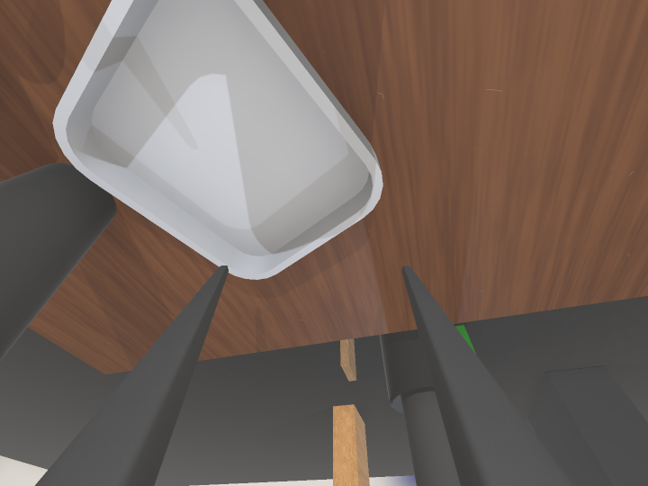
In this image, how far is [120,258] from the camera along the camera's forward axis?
8.61 inches

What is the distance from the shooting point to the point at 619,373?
172.9 cm

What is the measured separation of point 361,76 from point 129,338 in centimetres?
32.3

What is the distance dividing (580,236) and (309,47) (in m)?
0.215

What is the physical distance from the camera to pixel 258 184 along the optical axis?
17.2 centimetres

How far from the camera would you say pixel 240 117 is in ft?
0.485

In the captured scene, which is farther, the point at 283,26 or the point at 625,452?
the point at 625,452

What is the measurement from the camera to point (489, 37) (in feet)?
0.416

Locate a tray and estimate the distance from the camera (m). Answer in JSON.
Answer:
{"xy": [217, 132], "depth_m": 0.153}

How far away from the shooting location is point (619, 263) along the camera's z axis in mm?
211

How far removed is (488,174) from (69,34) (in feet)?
0.737

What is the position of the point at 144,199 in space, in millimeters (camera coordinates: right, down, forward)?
(-106, -26, 166)

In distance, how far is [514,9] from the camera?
12.1 centimetres

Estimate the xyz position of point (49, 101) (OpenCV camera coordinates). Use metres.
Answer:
(-0.143, -0.074, 0.147)

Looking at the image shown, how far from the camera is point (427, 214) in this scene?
0.187 meters

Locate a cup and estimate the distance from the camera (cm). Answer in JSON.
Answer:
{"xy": [44, 238], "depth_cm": 13.6}

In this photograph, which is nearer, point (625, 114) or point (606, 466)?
point (625, 114)

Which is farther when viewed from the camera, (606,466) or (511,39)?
(606,466)

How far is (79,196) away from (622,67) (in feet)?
0.939
